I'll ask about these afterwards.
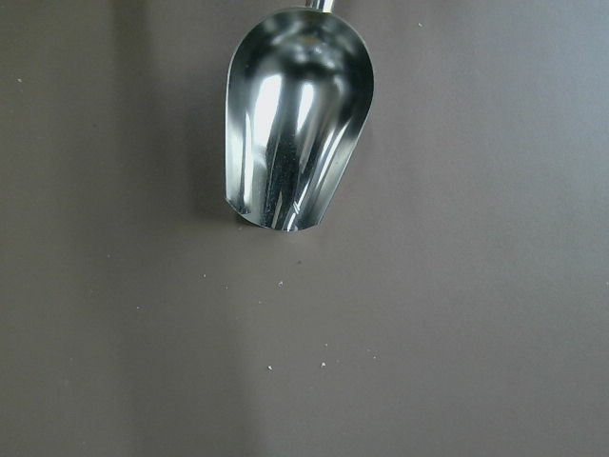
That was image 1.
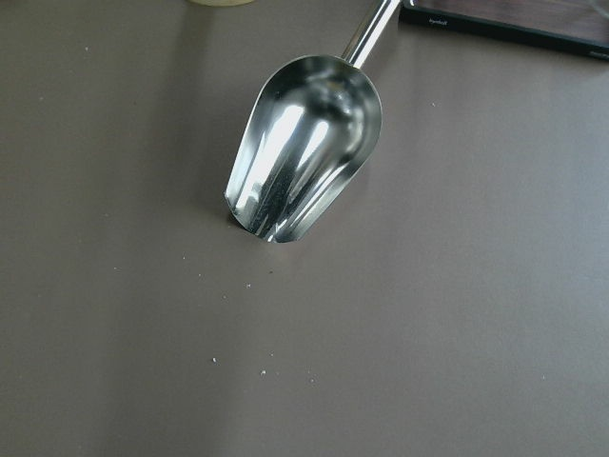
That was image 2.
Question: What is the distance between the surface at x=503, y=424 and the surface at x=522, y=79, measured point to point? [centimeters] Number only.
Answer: 29.0

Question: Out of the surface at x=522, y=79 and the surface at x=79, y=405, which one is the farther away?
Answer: surface at x=522, y=79

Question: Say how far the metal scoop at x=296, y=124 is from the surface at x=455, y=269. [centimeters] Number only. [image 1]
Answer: 15.9

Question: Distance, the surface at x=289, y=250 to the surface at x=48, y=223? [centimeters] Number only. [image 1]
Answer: 18.0

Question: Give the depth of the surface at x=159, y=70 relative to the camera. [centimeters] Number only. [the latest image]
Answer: 37.6

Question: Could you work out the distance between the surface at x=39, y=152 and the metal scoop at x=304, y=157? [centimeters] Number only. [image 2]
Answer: 21.9

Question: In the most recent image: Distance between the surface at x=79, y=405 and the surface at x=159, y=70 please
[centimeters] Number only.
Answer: 27.6

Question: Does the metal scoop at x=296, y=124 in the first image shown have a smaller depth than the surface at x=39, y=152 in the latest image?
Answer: yes

